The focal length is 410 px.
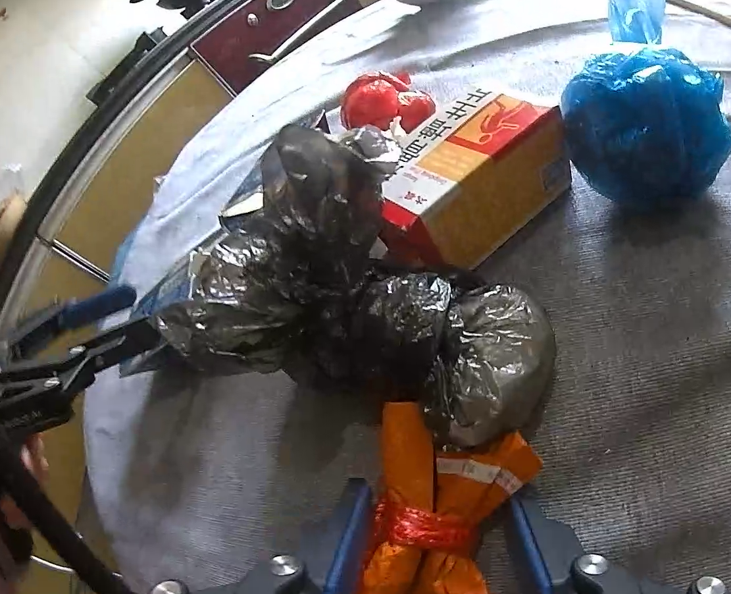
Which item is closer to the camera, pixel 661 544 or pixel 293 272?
pixel 661 544

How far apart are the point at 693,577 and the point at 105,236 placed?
2.294 ft

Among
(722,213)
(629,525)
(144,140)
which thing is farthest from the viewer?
(144,140)

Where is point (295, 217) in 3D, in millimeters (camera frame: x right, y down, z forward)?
(-21, -24, 119)

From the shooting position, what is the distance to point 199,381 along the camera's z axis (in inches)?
8.75

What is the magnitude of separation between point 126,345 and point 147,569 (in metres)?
0.14

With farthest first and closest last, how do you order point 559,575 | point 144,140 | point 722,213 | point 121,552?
point 144,140 → point 121,552 → point 722,213 → point 559,575

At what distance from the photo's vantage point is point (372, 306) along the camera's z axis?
0.396 ft

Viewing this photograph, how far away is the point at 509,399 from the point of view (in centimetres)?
9.8

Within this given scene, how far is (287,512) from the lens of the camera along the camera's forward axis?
14.6 cm

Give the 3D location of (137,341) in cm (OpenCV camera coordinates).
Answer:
(-11.2, 1.5, 17.5)

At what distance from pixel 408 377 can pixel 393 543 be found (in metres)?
0.05

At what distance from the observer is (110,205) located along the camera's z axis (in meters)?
0.53

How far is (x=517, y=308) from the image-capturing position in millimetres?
110

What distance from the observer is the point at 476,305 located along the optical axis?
114 mm

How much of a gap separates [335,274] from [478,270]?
0.204ft

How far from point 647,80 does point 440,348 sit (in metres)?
0.11

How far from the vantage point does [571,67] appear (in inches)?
7.97

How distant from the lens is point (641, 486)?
0.279 ft

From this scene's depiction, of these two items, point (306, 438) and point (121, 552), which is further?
point (121, 552)

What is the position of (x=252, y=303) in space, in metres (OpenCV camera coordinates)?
(-0.036, 0.001, 0.127)

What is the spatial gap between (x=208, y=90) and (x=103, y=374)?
0.56 metres

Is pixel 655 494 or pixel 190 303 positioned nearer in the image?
pixel 655 494
